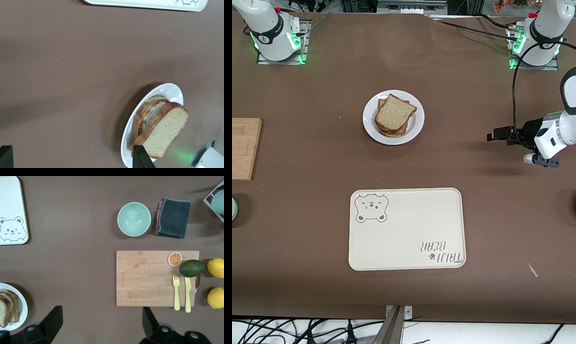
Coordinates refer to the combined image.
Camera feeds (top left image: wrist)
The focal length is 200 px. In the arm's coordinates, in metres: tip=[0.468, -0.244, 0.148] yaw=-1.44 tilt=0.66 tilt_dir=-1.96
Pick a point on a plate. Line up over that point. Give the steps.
Plate: pixel (126, 148)
Spot straight below the gripper: (17, 84)
Error right in the image ≈ 0.203 m
Error up in the image ≈ -0.209 m
Image right, in the arm's axes = (cos(yaw), sin(yaw)) = (cos(-1.44), sin(-1.44)) = (0.130, -0.991)
Image up, in the arm's axes = (-sin(yaw), cos(yaw)) = (0.991, 0.130)
Move = error right × image right + error up × image up = 0.203 × (0.130, -0.991) + (-0.209) × (0.991, 0.130) = (-0.181, -0.228) m
Target = tip + move = (0.468, -0.244) + (-0.181, -0.228) = (0.287, -0.472) m
Distance to move = √((-0.181)² + (-0.228)²) = 0.291 m
Already lined up (within 0.02 m)? 0.291 ≥ 0.02, so no
